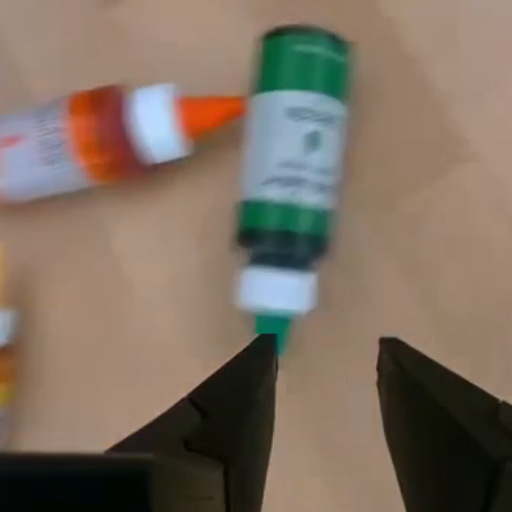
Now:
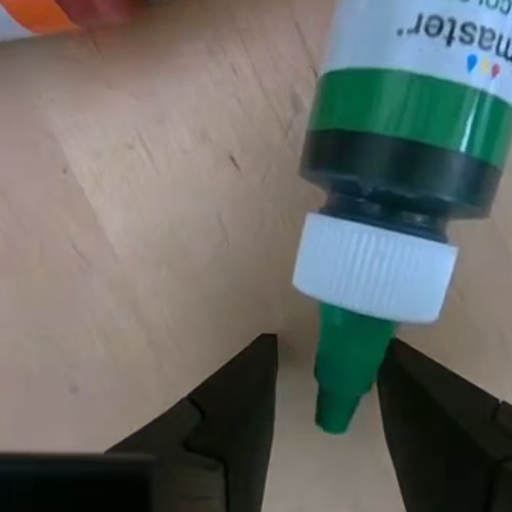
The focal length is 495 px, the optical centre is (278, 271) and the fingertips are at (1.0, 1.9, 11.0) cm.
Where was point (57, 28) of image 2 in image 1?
[111, 180]
